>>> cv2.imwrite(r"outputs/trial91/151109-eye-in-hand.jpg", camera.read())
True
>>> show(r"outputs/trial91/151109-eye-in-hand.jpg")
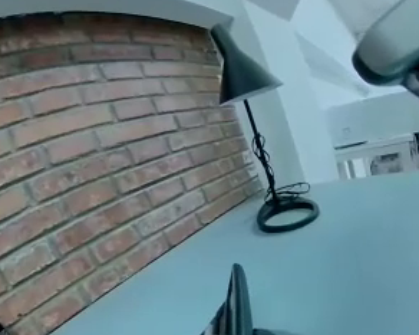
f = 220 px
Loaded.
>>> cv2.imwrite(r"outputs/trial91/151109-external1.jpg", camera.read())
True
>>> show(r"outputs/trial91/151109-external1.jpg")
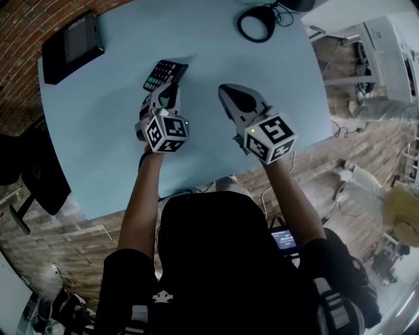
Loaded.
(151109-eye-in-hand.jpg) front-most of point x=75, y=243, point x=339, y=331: Point x=339, y=331.
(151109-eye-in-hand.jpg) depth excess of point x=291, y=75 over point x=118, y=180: 31.7 cm.
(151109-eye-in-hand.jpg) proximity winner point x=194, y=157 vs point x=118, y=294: Point x=118, y=294.
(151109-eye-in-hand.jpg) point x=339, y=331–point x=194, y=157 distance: 57.6 cm.
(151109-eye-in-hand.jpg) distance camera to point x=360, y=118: 106.9 cm.
